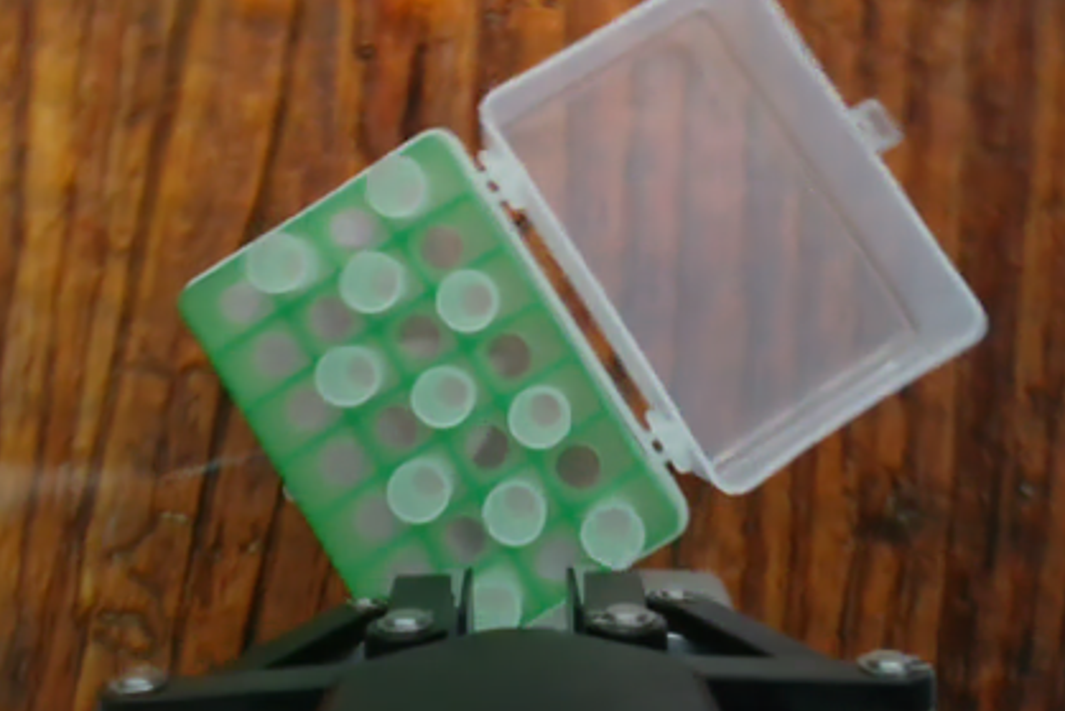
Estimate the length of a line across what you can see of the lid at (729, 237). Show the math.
Actual size ~ 12.9 cm
Opposite edges: (597, 31), (847, 421)
Size in the image = sqrt((847 - 597)**2 + (421 - 31)**2) = 463 px
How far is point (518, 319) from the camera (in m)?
0.293
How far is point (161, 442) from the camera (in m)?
0.441
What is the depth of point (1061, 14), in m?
0.420
